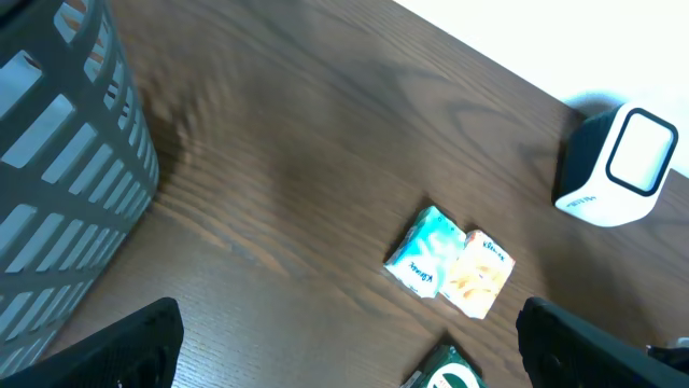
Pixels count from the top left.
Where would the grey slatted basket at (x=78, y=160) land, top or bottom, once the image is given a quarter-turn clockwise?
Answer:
Top
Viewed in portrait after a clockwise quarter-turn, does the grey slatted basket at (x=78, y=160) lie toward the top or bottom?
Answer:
Top
